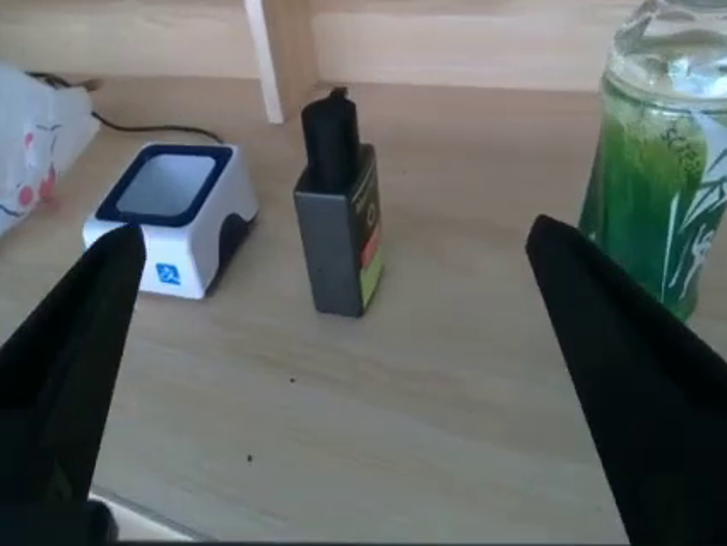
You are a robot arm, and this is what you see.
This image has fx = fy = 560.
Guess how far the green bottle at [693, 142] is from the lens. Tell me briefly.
23.5 cm, roughly.
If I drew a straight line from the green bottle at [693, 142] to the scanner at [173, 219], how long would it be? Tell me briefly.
Approximately 29.5 cm.
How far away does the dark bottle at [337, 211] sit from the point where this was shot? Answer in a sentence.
It's roughly 31.1 cm from the lens.
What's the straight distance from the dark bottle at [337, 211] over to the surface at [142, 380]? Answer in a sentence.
I'd say 17.5 cm.
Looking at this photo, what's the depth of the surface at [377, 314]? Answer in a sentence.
I'd estimate 38.5 cm.
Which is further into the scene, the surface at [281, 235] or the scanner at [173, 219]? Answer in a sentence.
The surface at [281, 235] is deeper.
